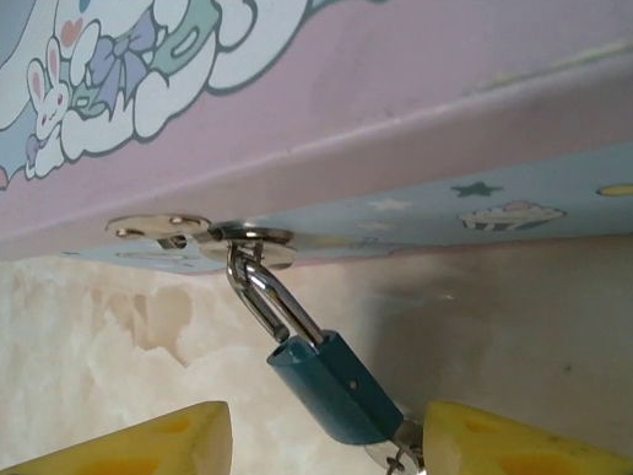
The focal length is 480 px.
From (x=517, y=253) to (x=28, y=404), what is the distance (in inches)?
9.81

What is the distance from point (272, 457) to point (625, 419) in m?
0.093

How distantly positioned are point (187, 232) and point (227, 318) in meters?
0.080

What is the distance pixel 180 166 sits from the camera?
6.7cm

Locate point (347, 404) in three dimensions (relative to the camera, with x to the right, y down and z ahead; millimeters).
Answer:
(6, 33, 94)

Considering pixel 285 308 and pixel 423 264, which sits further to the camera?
pixel 423 264

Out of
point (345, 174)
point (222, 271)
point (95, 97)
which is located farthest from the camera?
point (222, 271)

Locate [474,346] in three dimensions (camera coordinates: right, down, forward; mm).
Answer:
(36, 25, 109)

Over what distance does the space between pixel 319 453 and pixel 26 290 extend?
21.8cm

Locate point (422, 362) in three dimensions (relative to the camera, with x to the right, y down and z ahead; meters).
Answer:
(0.026, 0.030, 0.116)

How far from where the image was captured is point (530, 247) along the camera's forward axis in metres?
0.105

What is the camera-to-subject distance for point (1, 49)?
121 millimetres

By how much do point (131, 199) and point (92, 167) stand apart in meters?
0.014

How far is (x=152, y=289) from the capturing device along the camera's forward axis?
0.636 ft

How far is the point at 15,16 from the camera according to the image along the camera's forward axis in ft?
0.386

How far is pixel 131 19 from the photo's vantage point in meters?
0.081

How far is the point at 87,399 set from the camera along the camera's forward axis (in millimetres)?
210

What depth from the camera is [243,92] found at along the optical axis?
0.061m

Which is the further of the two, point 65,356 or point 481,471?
point 65,356

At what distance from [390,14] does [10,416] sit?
0.292 meters

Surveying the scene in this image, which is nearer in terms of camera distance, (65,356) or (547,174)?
(547,174)

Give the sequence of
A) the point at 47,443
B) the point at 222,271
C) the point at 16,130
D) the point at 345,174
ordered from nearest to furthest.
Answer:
the point at 345,174, the point at 16,130, the point at 222,271, the point at 47,443

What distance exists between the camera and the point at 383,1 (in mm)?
50
